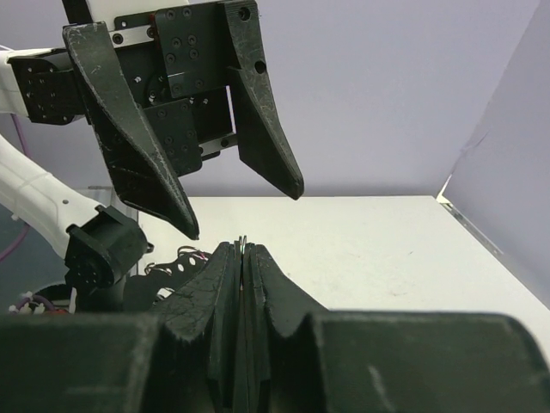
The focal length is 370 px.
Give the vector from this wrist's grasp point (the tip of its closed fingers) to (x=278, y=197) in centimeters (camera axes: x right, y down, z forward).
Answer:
(2.0, -3.8, 67.0)

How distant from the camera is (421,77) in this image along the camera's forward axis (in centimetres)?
75.8

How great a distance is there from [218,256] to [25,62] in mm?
282

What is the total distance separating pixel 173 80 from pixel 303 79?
51.2 centimetres

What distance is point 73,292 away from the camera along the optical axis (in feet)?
1.653

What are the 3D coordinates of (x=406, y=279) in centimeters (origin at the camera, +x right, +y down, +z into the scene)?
(23.3, 13.0, 68.3)

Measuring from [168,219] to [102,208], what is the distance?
29.4 centimetres

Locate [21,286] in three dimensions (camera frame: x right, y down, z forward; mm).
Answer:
(-354, 113, 495)

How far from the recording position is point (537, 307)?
0.696 m

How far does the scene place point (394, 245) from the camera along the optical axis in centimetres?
75.7

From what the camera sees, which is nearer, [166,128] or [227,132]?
[166,128]

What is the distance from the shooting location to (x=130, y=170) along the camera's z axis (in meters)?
0.200

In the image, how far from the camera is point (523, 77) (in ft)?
2.518

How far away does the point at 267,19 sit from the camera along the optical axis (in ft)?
1.998

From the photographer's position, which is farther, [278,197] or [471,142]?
[471,142]

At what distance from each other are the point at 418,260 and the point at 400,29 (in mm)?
428

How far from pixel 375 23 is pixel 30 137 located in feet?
2.080

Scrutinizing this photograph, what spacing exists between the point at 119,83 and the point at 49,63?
0.494ft

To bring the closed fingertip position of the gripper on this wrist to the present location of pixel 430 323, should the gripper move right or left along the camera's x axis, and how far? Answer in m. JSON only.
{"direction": "right", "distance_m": 0.028}

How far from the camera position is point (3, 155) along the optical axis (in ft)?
1.375

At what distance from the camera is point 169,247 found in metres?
0.624

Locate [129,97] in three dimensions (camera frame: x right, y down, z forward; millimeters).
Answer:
(-73, -54, 182)

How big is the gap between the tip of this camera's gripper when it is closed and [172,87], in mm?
122

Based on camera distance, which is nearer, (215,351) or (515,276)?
(215,351)

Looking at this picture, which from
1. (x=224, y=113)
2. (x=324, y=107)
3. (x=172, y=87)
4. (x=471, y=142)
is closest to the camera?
(x=172, y=87)

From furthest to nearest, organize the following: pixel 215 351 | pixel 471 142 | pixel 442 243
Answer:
pixel 471 142 > pixel 442 243 > pixel 215 351

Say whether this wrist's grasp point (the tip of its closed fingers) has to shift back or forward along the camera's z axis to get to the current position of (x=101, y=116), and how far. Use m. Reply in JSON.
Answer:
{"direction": "forward", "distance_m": 0.037}
